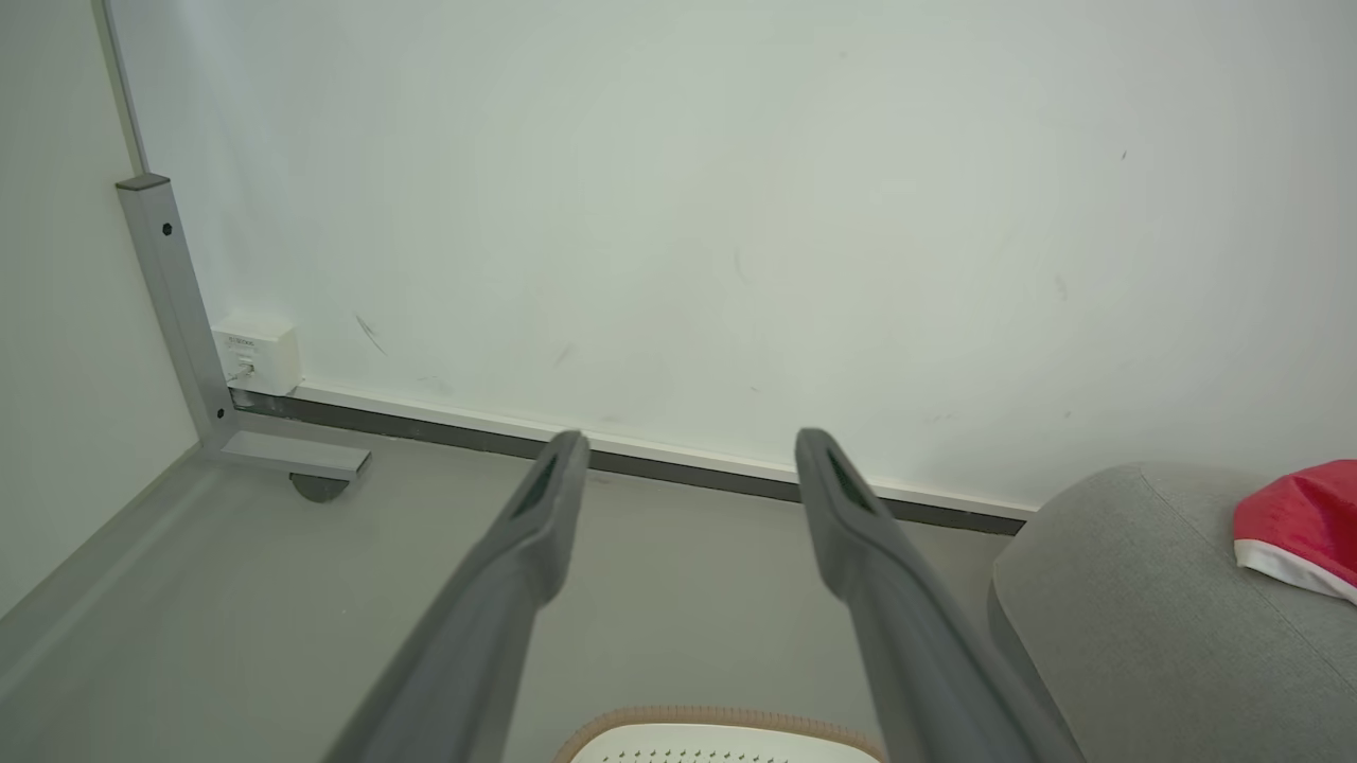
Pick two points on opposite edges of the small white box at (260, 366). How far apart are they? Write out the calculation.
Real size ≈ 10.7 cm
Opposite edges: (250, 316), (266, 394)
Size in the image = √((266 - 250)² + (394 - 316)²) = 80 px
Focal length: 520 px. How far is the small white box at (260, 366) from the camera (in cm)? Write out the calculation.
Distance from the camera = focal length · real size / size in the image = 520 · 10.7 / 80 = 69.5 cm
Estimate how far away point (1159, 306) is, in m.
0.68
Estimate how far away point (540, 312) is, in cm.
69.0
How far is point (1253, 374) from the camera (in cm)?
73.7
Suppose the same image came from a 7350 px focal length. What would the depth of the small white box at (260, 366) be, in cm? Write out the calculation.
Distance from the camera = focal length · real size / size in the image = 7350 · 10.7 / 80 = 983.1 cm
